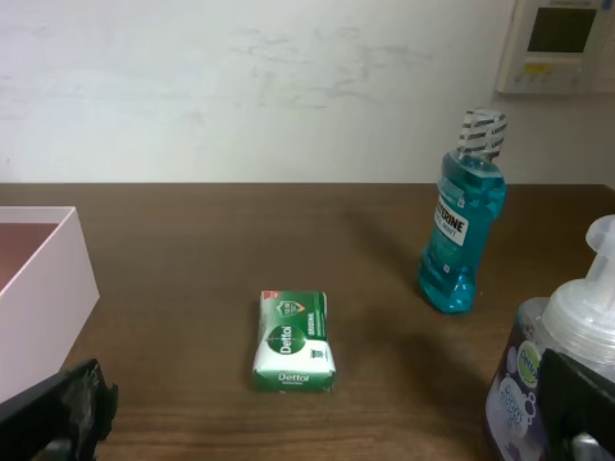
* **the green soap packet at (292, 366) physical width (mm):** 50
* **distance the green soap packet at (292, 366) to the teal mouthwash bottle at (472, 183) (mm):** 197
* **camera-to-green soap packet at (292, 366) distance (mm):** 285
